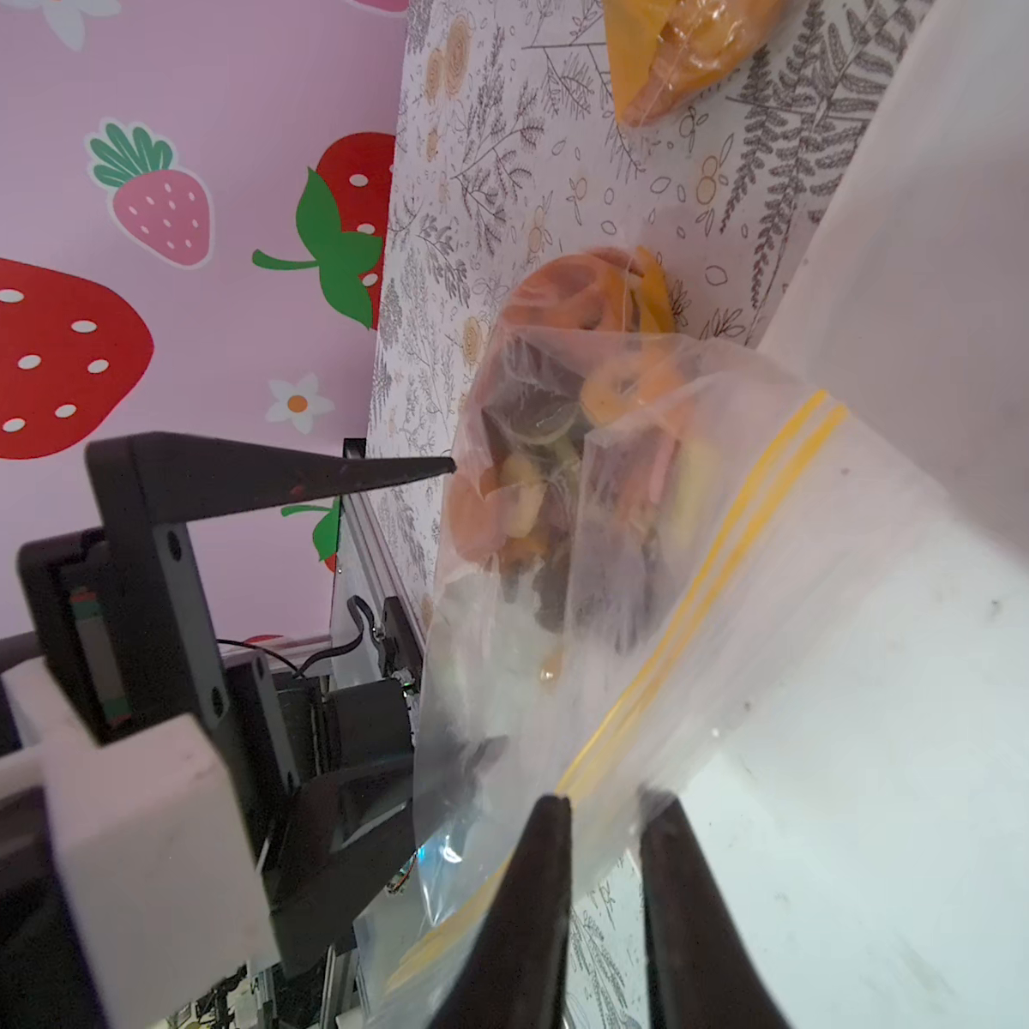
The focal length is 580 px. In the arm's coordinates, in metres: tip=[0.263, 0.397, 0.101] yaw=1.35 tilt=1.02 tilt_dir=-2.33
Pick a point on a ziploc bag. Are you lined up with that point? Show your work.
Ziploc bag: at (676, 45)
Spot straight below the gripper: (881, 721)
Gap right in the image ≈ -0.044 m
Gap up in the image ≈ 0.170 m
Image right, in the arm's axes = (cos(yaw), sin(yaw)) = (cos(1.35), sin(1.35)) = (0.219, 0.976)
Image up, in the arm's axes = (-sin(yaw), cos(yaw)) = (-0.976, 0.219)
Move = gap right × image right + gap up × image up = -0.044 × (0.219, 0.976) + 0.170 × (-0.976, 0.219) = (-0.176, -0.006) m
Target = tip + move = (0.263, 0.397) + (-0.176, -0.006) = (0.087, 0.391) m
Distance to move = √((-0.176)² + (-0.006)²) = 0.176 m
Lined up (within 0.02 m)? 0.176 ≥ 0.02, so no
